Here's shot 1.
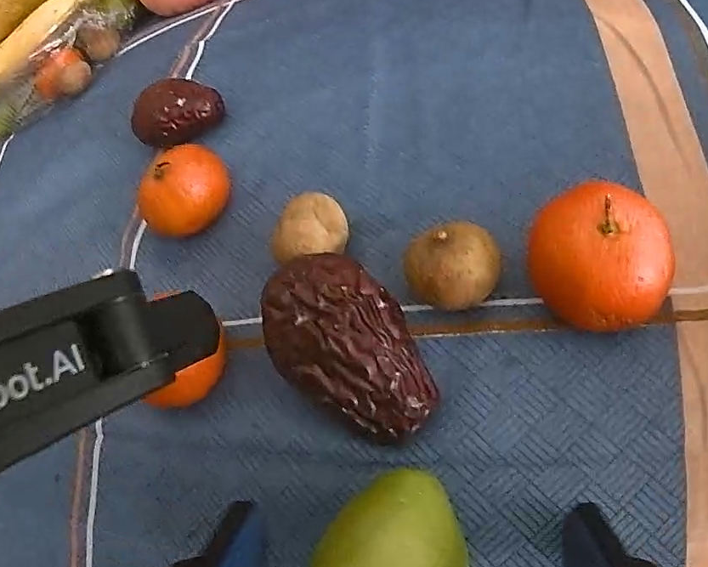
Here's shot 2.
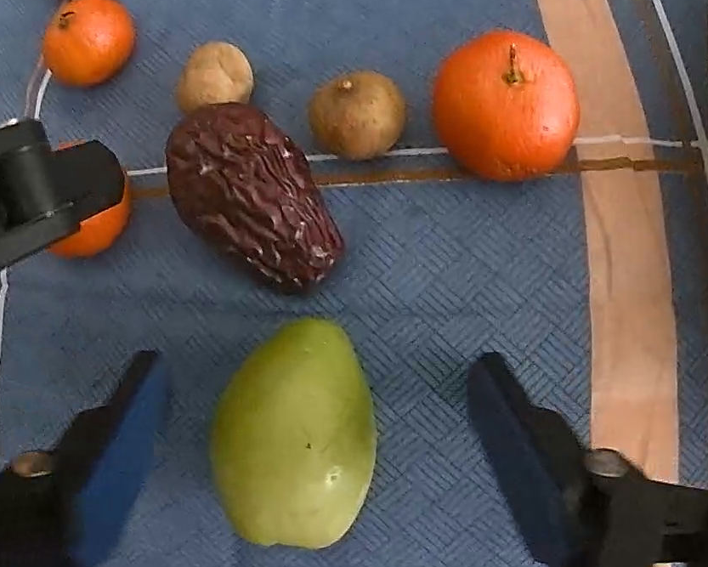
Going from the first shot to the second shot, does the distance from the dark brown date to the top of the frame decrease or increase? Decrease
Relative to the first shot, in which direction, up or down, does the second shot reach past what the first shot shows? Down
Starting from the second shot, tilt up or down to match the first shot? Up
